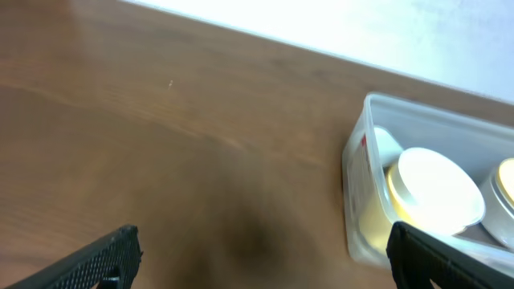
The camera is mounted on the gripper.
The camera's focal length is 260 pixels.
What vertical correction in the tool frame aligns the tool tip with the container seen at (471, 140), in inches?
Down 2.8 inches

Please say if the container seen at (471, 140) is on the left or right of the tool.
Right

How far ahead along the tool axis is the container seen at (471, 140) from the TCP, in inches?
About 9.2 inches

